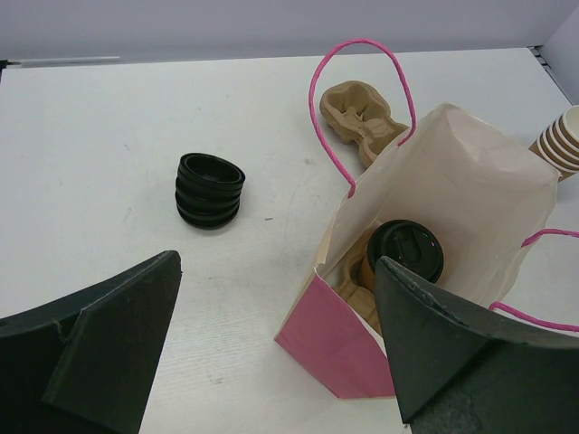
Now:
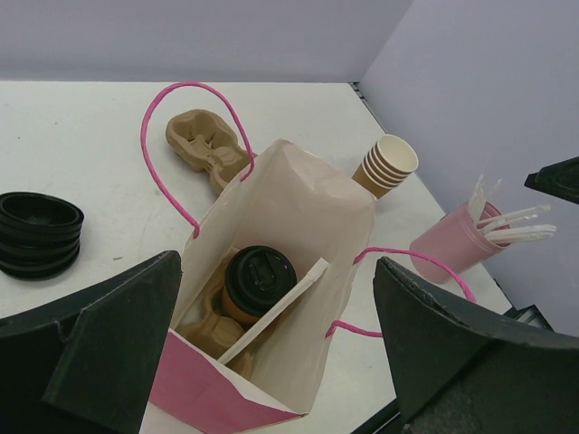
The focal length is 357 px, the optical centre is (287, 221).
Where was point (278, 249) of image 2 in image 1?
[425, 225]
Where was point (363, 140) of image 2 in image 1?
[542, 114]
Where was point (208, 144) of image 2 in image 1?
[359, 116]
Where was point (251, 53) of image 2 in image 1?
[412, 20]
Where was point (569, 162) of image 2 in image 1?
out of view
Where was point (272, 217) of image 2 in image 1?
[424, 190]
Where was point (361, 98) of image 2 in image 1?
[543, 64]
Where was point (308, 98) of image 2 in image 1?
[475, 66]
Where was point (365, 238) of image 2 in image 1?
[541, 219]
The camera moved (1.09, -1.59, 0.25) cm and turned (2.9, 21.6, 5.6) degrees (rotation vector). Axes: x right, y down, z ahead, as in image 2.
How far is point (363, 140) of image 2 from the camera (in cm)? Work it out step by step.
Match in image 1: (542, 114)
Lens distortion: small
Without the rotation = (542, 114) rotated by (-2.9, -21.6, -5.6) degrees = (366, 134)
Parallax in y = 134 - 140 = -6 px, too small to triangulate
Depth ≈ 87.3 cm
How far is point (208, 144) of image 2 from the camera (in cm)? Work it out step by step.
Match in image 1: (359, 116)
Lens distortion: small
Without the rotation = (359, 116) rotated by (-2.9, -21.6, -5.6) degrees = (213, 136)
Parallax in y = 136 - 144 = -8 px, too small to triangulate
Depth ≈ 63.8 cm
